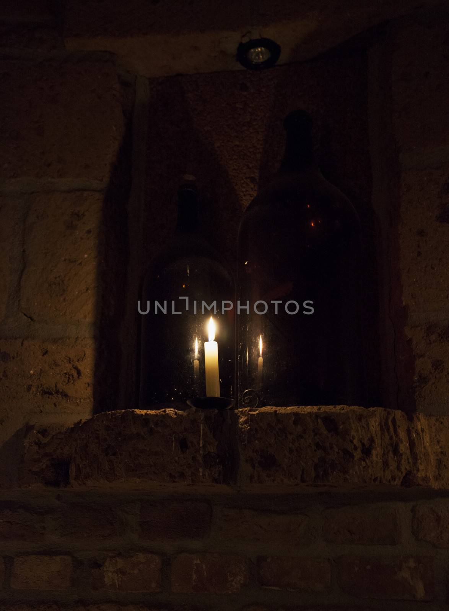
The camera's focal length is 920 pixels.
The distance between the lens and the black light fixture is 1.74 m.
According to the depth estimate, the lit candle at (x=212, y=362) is 1.43 m from the camera.
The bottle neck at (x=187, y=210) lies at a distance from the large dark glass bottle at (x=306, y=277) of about 0.28 m.
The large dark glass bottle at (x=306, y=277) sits 1.55 m from the camera.
